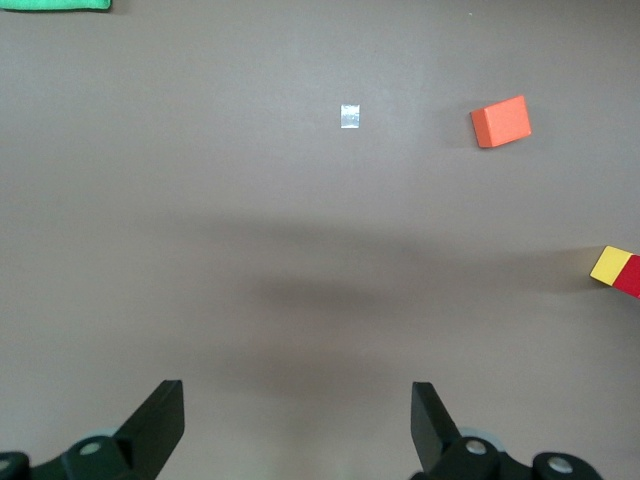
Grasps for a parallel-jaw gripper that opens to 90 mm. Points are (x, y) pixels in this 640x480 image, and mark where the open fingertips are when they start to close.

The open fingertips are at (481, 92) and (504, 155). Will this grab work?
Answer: Yes

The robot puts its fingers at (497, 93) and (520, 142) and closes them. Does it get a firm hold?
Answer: Yes

